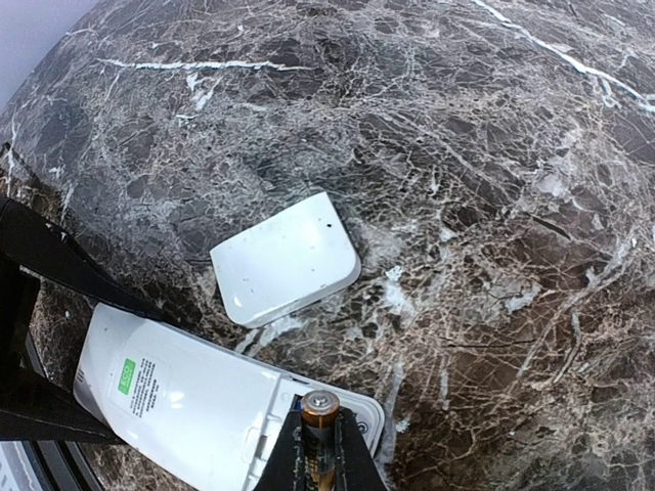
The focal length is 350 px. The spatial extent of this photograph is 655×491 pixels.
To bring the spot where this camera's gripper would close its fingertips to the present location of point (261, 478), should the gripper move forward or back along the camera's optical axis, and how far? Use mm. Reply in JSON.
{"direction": "back", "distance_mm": 33}

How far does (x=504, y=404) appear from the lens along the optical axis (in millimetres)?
100

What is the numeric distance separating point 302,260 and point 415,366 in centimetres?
5.6

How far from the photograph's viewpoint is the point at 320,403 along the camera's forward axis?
0.09 metres

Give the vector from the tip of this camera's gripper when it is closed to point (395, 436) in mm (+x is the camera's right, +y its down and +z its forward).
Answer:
(26, 14, 13)

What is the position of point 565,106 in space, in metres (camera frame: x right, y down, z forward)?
(0.118, -0.066, 0.129)

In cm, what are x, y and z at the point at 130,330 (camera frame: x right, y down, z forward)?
(-7.9, 3.6, 13.1)

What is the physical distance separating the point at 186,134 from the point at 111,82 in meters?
0.15

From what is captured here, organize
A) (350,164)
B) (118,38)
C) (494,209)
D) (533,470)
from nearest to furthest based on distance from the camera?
(533,470), (494,209), (350,164), (118,38)

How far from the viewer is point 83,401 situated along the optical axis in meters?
0.13

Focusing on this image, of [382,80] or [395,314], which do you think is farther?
[382,80]

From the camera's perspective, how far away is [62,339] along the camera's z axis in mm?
166

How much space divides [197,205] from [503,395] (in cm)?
15.6

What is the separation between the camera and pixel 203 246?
0.16m

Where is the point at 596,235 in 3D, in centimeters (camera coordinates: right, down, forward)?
(10.9, -0.4, 10.8)

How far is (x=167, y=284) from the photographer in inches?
6.11

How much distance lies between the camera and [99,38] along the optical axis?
0.32 meters

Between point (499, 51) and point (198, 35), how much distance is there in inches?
8.61

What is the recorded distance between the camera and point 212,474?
0.10 meters

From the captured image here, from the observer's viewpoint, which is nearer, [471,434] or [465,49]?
[471,434]

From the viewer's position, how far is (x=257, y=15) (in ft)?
0.72

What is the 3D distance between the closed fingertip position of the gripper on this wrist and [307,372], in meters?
0.03

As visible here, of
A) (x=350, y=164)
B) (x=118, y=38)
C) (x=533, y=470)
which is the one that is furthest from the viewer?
(x=118, y=38)

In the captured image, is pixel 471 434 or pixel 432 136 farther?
pixel 432 136

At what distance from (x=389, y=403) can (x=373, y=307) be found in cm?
3.5

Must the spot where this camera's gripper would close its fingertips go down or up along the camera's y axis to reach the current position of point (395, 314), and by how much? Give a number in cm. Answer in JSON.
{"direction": "up", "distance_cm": 2.7}

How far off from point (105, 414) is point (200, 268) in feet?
0.26
